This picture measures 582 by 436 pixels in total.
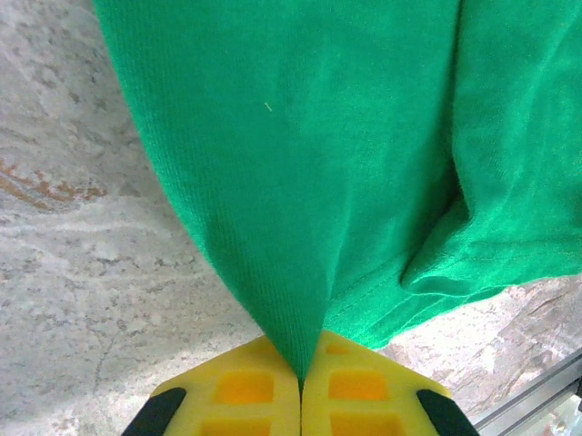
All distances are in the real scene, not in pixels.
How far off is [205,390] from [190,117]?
54 mm

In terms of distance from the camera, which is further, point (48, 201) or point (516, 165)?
point (516, 165)

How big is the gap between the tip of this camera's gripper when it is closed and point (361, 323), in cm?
3.9

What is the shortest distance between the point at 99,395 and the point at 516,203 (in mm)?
151

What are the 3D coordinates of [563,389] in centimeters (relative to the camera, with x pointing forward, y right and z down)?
(27.7, 21.0, 13.4)

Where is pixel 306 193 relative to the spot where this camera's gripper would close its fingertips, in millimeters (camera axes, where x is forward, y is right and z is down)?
(4, 2, -42)

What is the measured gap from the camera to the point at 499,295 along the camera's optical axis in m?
0.17

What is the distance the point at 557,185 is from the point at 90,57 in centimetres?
17.3

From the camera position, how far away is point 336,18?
86 mm

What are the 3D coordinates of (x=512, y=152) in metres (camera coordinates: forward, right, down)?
(0.123, 0.075, -0.023)

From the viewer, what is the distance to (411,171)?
0.381 feet

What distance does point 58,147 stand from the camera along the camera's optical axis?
69 mm

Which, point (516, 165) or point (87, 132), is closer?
point (87, 132)

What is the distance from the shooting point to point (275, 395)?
2.44 inches

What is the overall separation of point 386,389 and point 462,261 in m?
0.08

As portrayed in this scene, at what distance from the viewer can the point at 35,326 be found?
77mm

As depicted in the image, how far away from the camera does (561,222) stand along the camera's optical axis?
15.6 centimetres

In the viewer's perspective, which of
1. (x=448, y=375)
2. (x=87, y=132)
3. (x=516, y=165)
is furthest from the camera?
(x=448, y=375)

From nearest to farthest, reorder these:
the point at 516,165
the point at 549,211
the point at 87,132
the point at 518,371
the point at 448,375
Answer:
the point at 87,132, the point at 516,165, the point at 549,211, the point at 448,375, the point at 518,371

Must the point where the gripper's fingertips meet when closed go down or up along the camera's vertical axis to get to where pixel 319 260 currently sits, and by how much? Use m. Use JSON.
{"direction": "up", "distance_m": 0.023}

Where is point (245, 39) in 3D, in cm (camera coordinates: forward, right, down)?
(7.8, -1.1, -3.9)

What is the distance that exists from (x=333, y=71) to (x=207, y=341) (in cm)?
8.1

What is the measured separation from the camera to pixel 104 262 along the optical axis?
0.08 metres

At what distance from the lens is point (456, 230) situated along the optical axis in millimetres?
122

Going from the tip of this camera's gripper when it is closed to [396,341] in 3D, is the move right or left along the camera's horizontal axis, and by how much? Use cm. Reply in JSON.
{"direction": "right", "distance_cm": 4.0}

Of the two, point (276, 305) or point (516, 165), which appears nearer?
point (276, 305)

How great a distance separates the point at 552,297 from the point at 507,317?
43 millimetres
